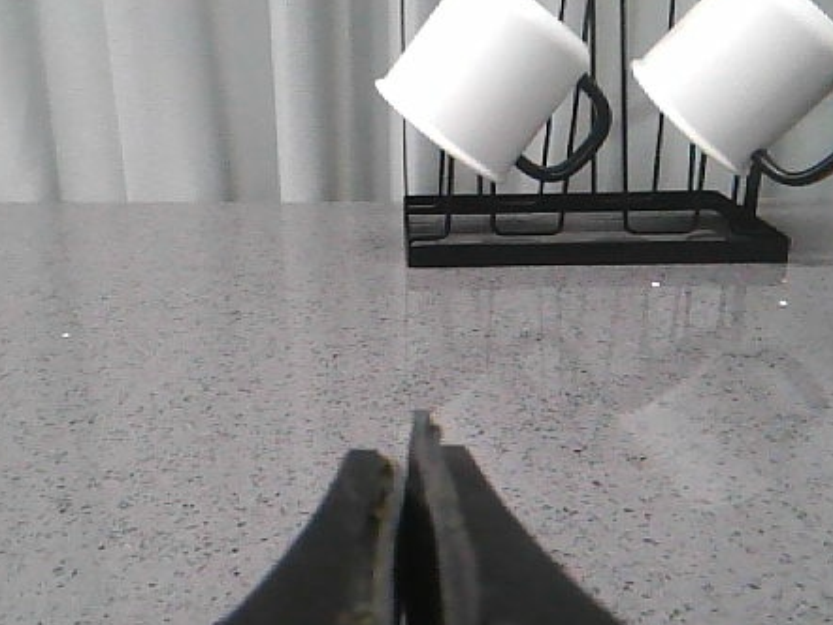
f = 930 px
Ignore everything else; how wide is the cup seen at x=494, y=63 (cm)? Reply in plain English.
The real width of the cup seen at x=494, y=63 is roughly 8.6 centimeters.
